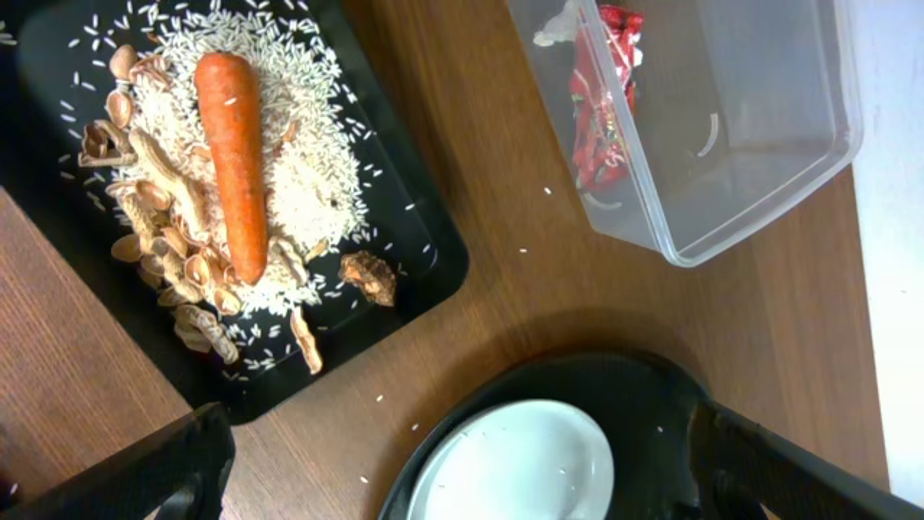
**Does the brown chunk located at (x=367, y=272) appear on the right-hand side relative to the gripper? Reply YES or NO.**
NO

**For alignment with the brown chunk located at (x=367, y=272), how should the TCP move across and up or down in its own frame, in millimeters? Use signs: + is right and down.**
[-62, 69]

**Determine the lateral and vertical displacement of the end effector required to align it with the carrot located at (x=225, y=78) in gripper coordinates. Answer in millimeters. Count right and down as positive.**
[-127, -50]

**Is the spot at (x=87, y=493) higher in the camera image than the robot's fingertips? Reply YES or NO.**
NO

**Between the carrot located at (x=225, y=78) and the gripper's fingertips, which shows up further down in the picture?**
the gripper's fingertips

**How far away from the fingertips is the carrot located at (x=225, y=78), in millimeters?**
238

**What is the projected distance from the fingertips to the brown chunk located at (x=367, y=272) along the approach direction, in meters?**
0.201

